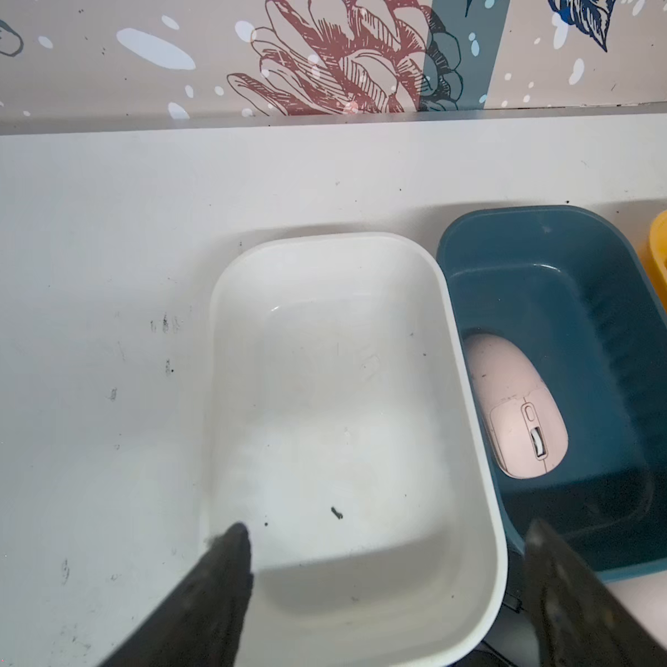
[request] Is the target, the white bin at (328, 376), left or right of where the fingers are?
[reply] I'm going with left.
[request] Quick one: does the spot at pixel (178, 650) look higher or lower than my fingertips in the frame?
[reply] In the frame, the spot at pixel (178, 650) appears lower than the fingertips.
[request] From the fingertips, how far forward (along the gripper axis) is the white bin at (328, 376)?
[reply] 0.189 m.
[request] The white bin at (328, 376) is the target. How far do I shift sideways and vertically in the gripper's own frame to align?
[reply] It's 0.046 m left and 0.081 m down.
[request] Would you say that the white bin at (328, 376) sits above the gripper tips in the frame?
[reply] Yes.
